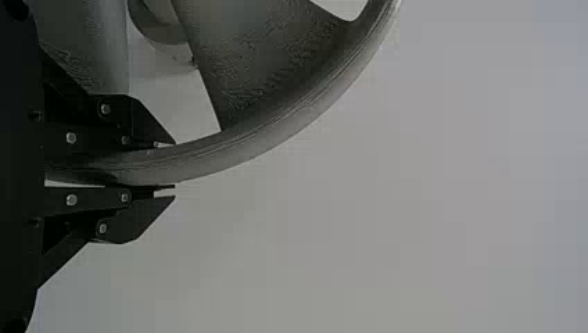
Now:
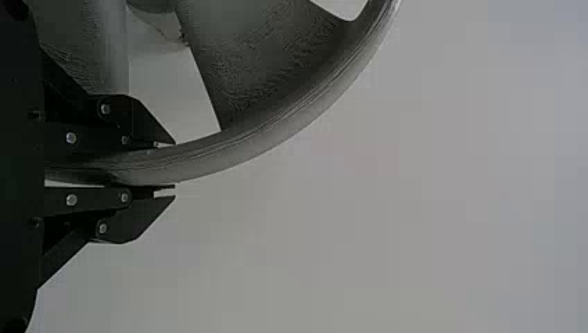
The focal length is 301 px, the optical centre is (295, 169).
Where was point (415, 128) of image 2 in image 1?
[409, 138]
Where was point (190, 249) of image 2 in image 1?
[203, 254]
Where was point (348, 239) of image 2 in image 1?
[349, 243]
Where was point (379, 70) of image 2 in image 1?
[374, 85]
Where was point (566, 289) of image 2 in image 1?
[556, 287]
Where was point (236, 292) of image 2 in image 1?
[245, 294]
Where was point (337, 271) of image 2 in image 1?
[339, 273]
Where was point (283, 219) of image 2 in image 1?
[288, 226]
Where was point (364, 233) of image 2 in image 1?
[363, 238]
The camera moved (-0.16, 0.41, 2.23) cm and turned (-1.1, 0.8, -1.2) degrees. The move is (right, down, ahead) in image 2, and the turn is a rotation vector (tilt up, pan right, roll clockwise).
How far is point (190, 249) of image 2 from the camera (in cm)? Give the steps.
In image 1: (203, 254)
Lens distortion: small
Corrected for the turn = (203, 254) rotated by (1.1, -0.8, 1.2) degrees = (197, 246)
Disparity in x = 197 - 190 = 7 px, too small to triangulate
Estimated depth: about 25.8 cm
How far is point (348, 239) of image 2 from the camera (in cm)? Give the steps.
In image 1: (349, 243)
Lens distortion: small
Corrected for the turn = (349, 243) rotated by (1.1, -0.8, 1.2) degrees = (343, 238)
Disparity in x = 343 - 348 = -5 px, too small to triangulate
Estimated depth: about 27.0 cm
